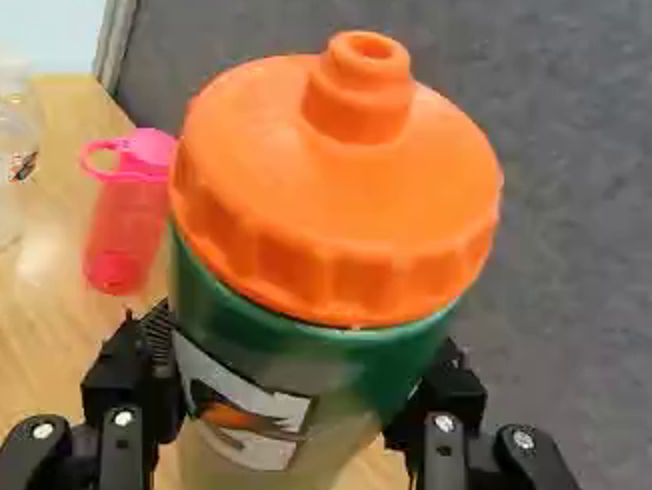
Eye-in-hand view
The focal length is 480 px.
> In the actual world, point (305,159) is how far from the green bottle at (269,391) in centimetres? Digits only.
4.8
> Please compute the straight-line distance between point (567,169) and point (457,65). Answer in centimetres. Digits only.
12.4
> whether point (567,169) is farther from the viewer than the green bottle at (269,391)
Answer yes or no.
yes
